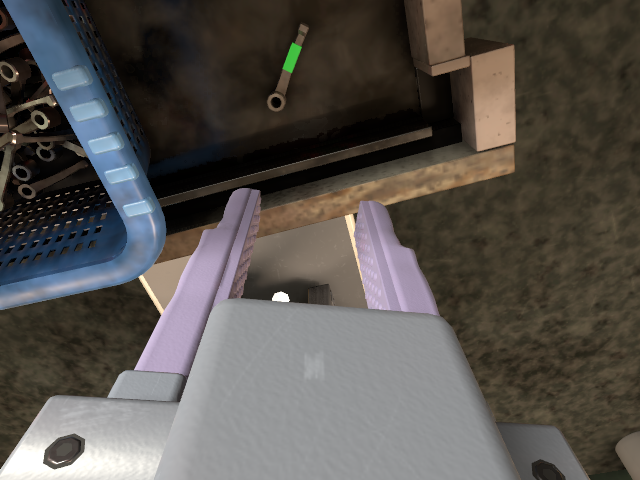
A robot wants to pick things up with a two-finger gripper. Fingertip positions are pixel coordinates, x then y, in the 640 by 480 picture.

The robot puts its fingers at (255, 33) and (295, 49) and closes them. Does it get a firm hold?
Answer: No

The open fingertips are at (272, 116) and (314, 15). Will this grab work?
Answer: Yes

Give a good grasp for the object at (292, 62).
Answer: [[272, 115], [311, 15]]

